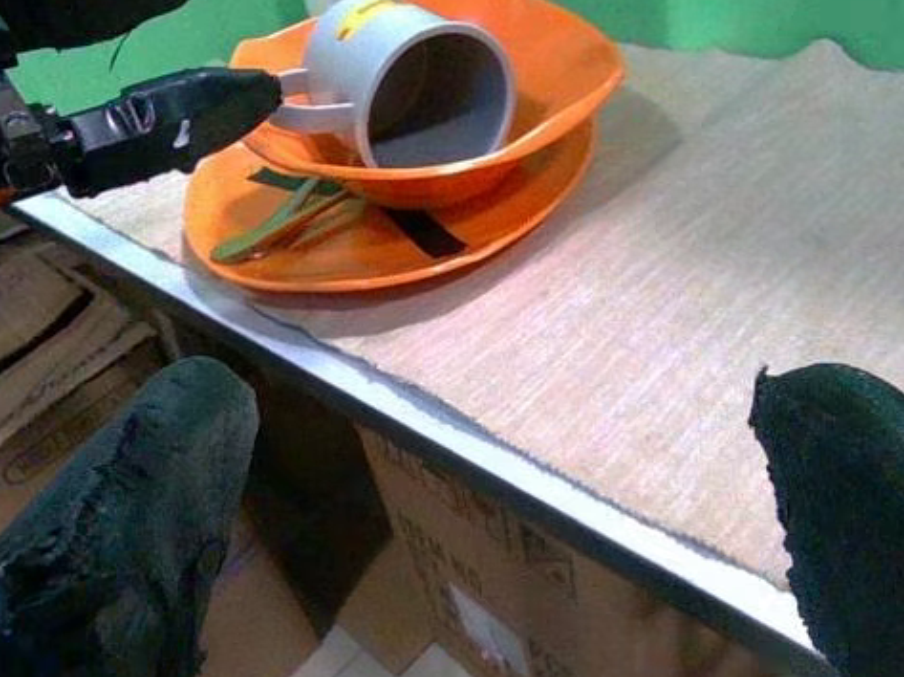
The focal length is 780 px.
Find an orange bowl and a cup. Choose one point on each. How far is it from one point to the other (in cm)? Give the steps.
Orange bowl: pixel (564, 64), depth ≈ 37.7 cm
Cup: pixel (411, 87), depth ≈ 37.2 cm
Gap across the image ≈ 7.5 cm
Depth gap = 37.7 - 37.2 = 0.5 cm
Total distance = sqrt(gap across the image^2 + depth gap^2) = sqrt(7.5^2 + 0.5^2) = 7.5 cm
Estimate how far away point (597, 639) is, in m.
0.548
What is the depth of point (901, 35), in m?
0.390
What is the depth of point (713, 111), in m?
0.406
